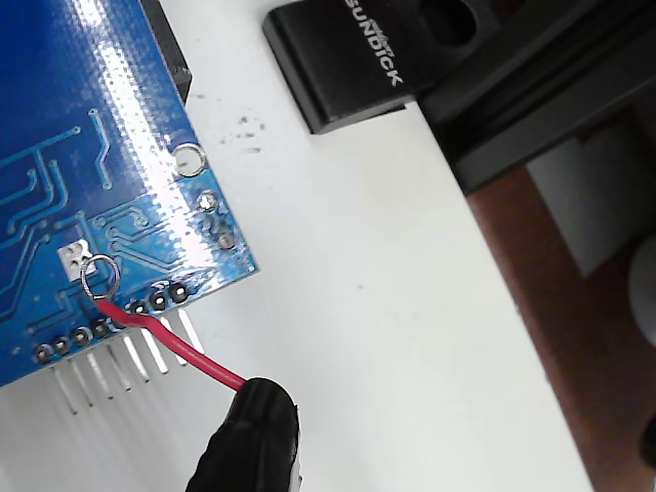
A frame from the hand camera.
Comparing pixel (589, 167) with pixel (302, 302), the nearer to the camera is pixel (302, 302).
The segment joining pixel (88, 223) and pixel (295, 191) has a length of 0.109 m.
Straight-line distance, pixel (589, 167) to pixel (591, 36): 0.460 m.
